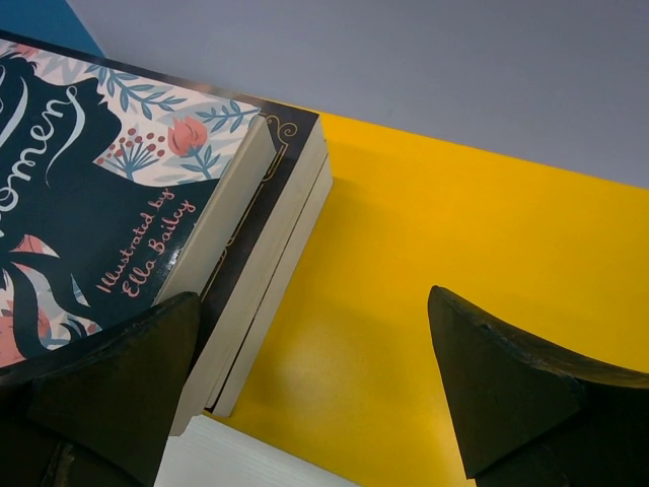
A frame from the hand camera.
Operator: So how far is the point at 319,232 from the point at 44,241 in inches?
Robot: 5.4 inches
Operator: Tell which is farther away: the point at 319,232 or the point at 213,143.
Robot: The point at 319,232
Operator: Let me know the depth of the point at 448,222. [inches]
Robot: 9.2 inches
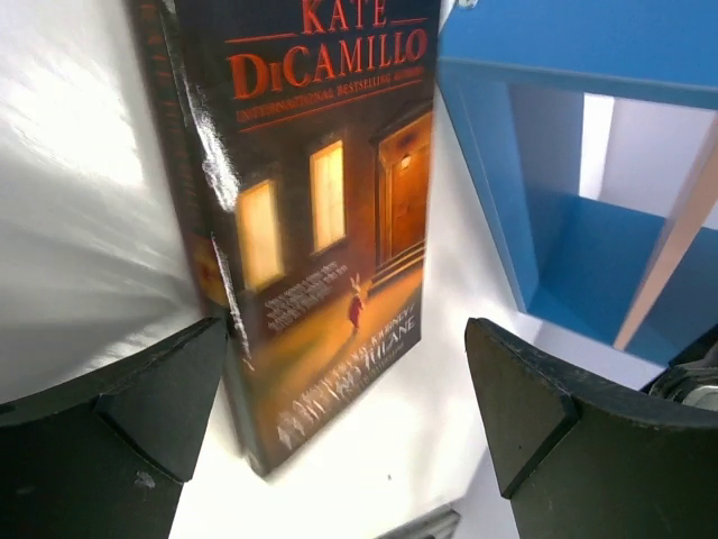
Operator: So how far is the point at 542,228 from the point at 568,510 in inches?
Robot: 18.6 inches
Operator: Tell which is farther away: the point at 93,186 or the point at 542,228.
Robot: The point at 542,228
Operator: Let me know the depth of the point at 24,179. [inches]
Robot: 3.9 inches
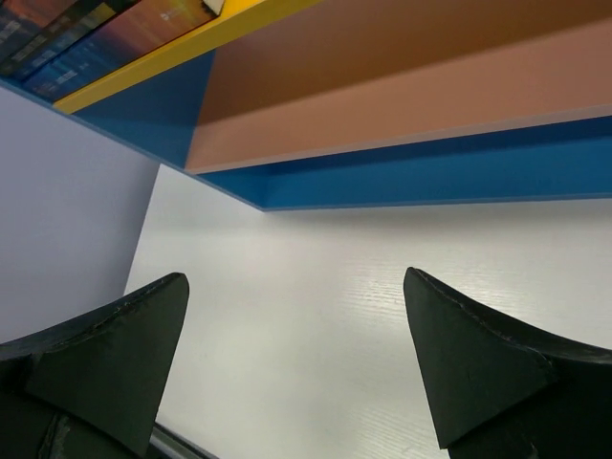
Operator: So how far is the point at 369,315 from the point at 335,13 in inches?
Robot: 11.1 inches
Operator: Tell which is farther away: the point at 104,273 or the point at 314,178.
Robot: The point at 104,273
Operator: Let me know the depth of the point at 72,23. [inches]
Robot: 8.1 inches
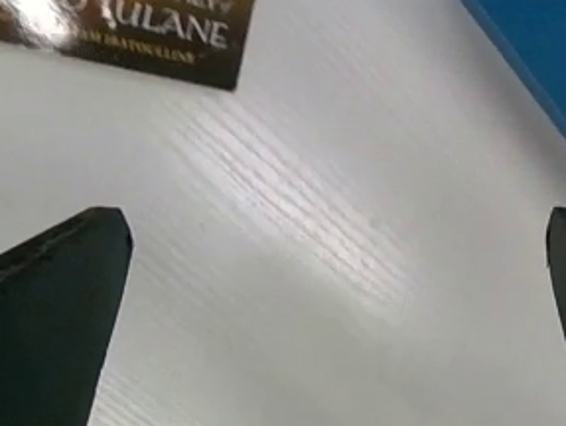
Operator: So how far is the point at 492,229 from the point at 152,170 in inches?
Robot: 6.8 inches
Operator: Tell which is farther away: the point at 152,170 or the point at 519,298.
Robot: The point at 519,298
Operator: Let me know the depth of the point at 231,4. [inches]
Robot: 11.4 inches
